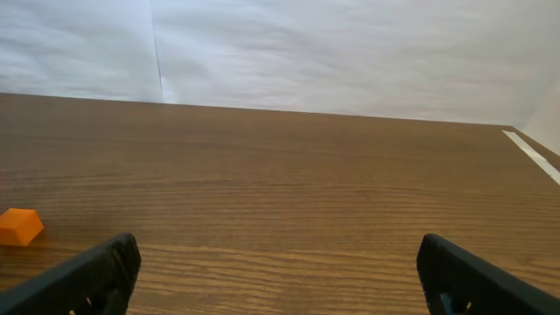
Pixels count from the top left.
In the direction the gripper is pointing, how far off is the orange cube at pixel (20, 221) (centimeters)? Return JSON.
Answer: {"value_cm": 14.6}
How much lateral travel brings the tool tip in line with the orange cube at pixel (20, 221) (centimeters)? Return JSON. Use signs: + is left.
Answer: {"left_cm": 26.4}
